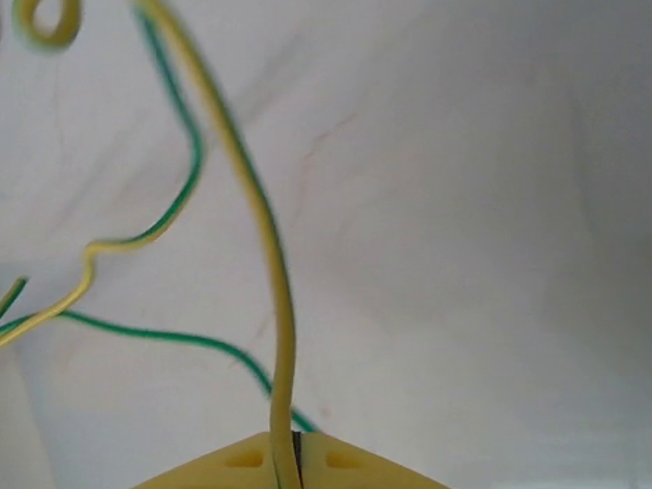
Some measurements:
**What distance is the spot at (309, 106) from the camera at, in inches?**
6.0 inches

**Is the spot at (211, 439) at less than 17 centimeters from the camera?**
No

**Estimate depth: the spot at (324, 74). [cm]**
14.7 centimeters

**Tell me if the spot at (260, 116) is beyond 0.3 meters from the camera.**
No

